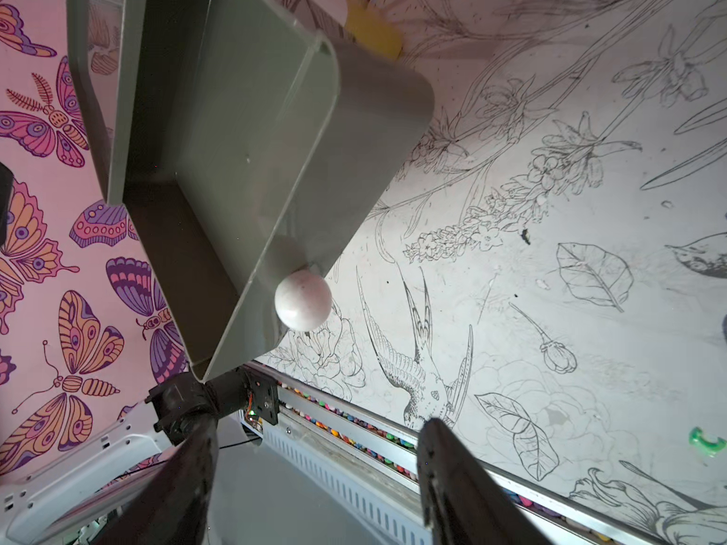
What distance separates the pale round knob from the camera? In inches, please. 5.8 inches
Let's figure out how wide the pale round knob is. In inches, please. 1.1 inches
